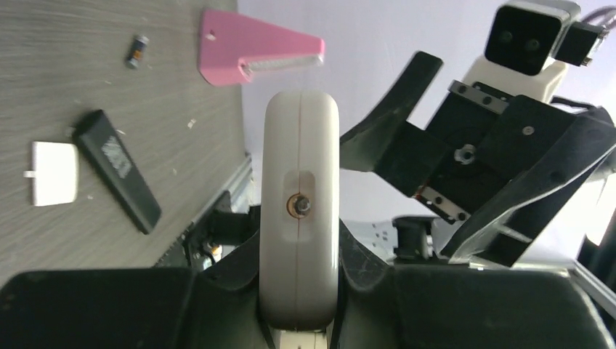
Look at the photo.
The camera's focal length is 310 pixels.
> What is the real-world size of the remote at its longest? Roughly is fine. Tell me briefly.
The maximum extent of the remote is roughly 55 mm.
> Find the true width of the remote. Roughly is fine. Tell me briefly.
The width of the remote is 18 mm.
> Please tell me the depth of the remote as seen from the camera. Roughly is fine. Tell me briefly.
The remote sits 68 mm from the camera.
